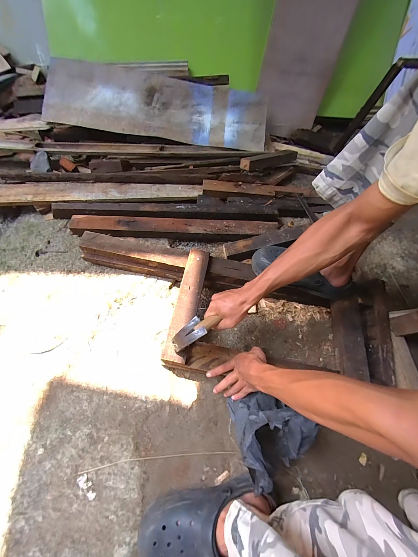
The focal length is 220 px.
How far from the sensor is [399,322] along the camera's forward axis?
0.61 metres

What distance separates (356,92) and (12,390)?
6.572ft

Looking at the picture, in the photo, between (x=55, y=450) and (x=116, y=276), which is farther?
(x=116, y=276)

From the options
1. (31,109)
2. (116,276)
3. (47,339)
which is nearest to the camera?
(47,339)

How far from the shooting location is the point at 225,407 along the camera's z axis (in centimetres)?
57.3

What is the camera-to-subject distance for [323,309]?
711mm

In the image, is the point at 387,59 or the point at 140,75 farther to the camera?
the point at 387,59

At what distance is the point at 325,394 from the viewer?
265 mm

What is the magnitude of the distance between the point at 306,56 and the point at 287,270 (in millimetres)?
1174

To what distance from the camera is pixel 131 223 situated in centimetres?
74.5

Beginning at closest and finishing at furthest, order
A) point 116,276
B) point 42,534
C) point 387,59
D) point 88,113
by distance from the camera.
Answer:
point 42,534 → point 116,276 → point 88,113 → point 387,59

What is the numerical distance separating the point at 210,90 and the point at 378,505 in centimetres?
130.1

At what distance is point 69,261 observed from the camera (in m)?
0.71

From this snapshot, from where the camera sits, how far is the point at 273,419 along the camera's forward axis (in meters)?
0.43

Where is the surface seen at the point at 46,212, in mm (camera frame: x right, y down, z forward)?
(-604, -247, 772)

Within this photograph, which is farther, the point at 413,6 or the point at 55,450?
the point at 413,6

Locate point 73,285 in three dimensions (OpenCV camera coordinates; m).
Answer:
(-0.433, 0.019, 0.675)

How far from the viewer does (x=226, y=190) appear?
84.4 centimetres

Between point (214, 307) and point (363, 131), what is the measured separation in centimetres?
42.9

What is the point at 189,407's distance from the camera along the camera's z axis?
565 mm

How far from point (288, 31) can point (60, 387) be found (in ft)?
4.92

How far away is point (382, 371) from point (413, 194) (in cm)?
49.7

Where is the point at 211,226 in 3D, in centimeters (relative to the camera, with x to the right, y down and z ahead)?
(0.5, -19.1, 77.4)
